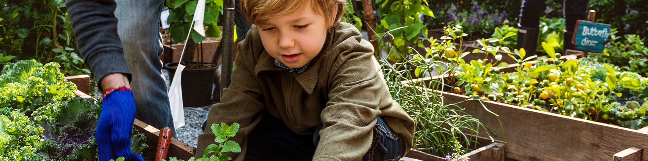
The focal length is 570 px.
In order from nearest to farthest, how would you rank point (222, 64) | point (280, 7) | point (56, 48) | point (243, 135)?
point (280, 7) → point (243, 135) → point (222, 64) → point (56, 48)

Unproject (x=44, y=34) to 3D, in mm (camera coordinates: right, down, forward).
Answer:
(-1475, -244, 2983)

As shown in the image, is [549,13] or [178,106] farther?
[549,13]

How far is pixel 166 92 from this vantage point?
211cm

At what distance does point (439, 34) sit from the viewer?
608cm

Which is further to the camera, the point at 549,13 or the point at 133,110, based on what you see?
the point at 549,13

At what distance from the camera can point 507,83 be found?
2.38 m

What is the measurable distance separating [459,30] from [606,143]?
692mm

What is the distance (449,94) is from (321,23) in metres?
1.08

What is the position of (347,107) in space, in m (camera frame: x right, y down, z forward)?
(0.05, 0.06, 1.22)

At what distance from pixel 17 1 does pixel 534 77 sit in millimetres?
2523

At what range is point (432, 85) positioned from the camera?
2.43m

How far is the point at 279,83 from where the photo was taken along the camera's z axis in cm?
154

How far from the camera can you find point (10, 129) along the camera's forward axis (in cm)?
146

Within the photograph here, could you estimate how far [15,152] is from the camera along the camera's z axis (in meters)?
1.34

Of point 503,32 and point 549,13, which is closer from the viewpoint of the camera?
point 503,32

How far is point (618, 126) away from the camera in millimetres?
1860

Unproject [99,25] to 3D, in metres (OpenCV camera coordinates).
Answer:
(-0.60, -0.15, 1.52)

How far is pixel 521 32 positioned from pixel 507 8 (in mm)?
3222

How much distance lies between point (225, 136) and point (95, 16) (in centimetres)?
62

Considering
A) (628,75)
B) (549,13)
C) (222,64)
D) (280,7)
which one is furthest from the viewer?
(549,13)

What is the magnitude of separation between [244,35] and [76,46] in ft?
4.99

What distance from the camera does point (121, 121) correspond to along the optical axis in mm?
1353
